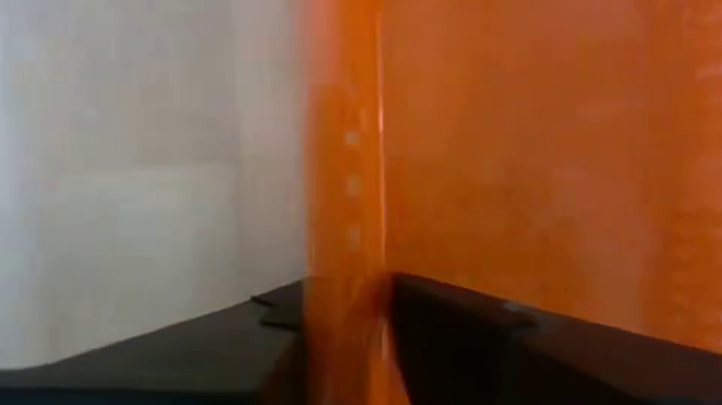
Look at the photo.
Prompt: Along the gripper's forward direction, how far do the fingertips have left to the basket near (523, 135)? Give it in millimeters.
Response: 9 millimeters

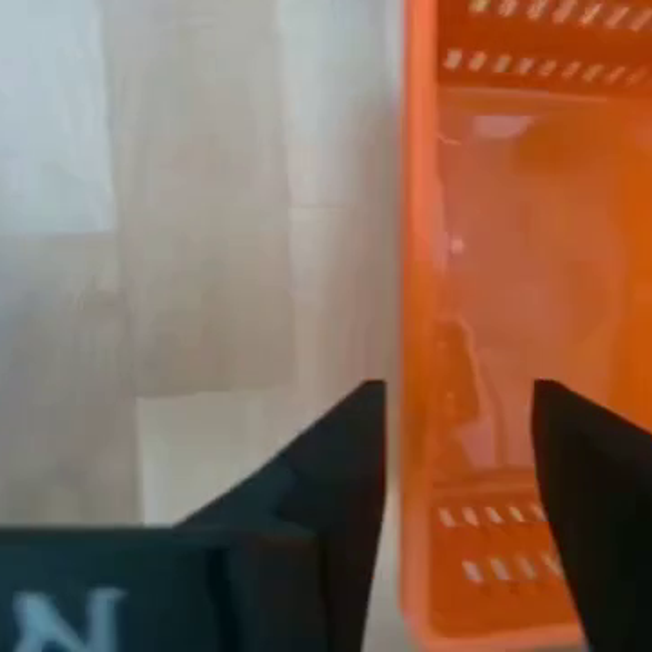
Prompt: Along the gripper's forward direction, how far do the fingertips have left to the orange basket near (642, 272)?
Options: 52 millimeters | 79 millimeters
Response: 79 millimeters

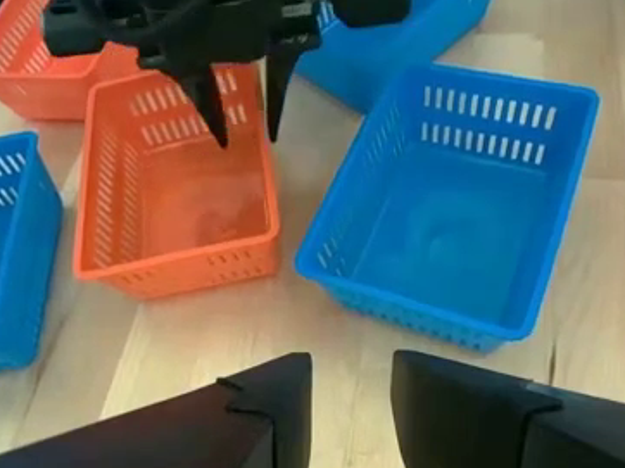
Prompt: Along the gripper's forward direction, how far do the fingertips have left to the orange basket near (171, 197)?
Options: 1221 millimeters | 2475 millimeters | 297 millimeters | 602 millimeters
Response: 297 millimeters

